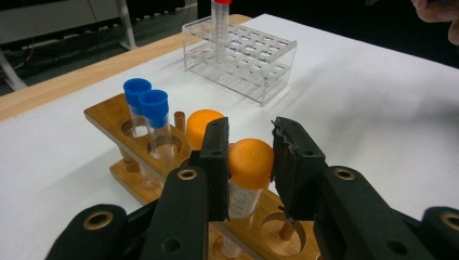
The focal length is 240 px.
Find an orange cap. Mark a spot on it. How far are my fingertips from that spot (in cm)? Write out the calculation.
Where the fingertips would meet: pixel (249, 145), depth ~ 11.4 cm
Orange cap: pixel (250, 156), depth ~ 9.3 cm
Ahead = object depth - fingertip depth = 9.3 - 11.4 = -2.1 cm
Right of the fingertips ~ -0.1 cm
Down from the fingertips ~ 0.3 cm
Distance = sqrt(ahead**2 + right**2 + down**2) = sqrt((-2.1)**2 + (-0.1)**2 + 0.3**2) = 2.1 cm
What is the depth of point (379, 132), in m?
0.31
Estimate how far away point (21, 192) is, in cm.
21.9
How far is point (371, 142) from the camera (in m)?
0.30
